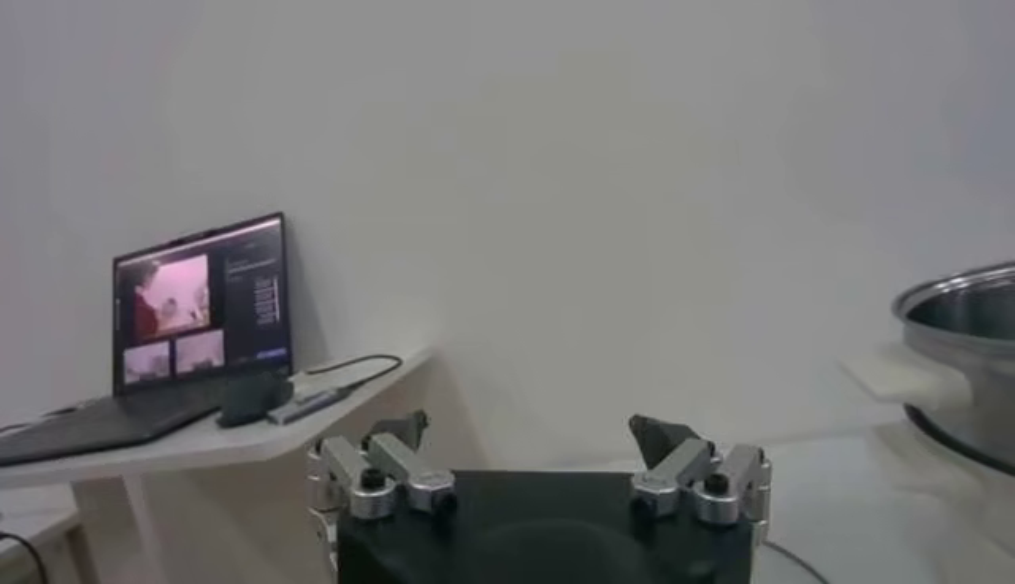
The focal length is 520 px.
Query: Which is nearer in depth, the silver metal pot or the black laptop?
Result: silver metal pot
